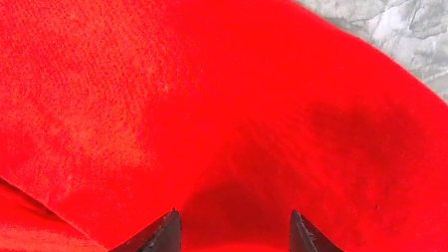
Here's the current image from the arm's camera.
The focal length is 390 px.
> What advance is still needed to bring the fingertips level with the red cloth at [116, 81], in cm? Use a full sentence.
Along the gripper's pointing direction, the red cloth at [116, 81] lies ahead of the fingertips by 3.2 cm.
> Could you tell me how far to the left or right the red cloth at [116, 81] is from the fingers, in cm? Use a full sentence.
Centering the tool tip on the red cloth at [116, 81] calls for a sideways translation of 4.1 cm to the left.
